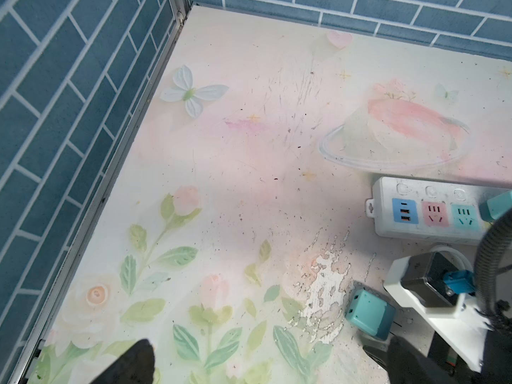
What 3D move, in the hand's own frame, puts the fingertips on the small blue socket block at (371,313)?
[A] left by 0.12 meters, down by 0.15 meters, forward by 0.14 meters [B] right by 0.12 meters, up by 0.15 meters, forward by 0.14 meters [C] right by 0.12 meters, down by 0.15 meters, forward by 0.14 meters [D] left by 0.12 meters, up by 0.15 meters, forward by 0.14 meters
C
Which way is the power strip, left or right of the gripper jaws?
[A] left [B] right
B
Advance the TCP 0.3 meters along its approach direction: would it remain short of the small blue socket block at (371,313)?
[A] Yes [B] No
B
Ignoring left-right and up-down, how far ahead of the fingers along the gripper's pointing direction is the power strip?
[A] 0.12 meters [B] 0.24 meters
B
